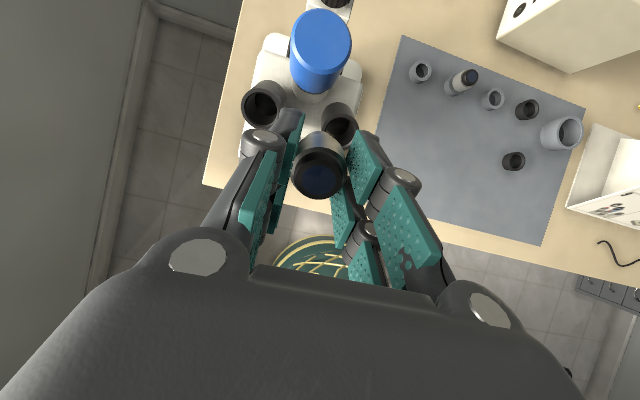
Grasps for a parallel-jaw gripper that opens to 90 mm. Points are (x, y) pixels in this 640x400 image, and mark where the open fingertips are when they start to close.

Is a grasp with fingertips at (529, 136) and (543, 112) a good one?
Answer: No

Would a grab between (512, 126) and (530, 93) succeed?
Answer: Yes

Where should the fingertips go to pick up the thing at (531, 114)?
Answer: [[521, 96], [525, 125]]

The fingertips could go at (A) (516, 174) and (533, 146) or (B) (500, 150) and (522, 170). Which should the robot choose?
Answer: B

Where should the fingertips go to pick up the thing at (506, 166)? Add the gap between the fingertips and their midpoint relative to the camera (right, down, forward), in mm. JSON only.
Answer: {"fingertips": [[510, 146], [510, 175]], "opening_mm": 59, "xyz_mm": [391, -80, 479]}

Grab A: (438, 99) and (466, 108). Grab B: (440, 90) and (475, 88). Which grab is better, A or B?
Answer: B

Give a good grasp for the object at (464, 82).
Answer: [[451, 70], [462, 98]]

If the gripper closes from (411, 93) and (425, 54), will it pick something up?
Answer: Yes

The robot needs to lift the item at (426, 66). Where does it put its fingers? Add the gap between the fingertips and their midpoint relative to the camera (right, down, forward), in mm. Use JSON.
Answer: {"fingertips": [[409, 59], [426, 88]], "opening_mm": 60, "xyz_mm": [182, -233, 432]}

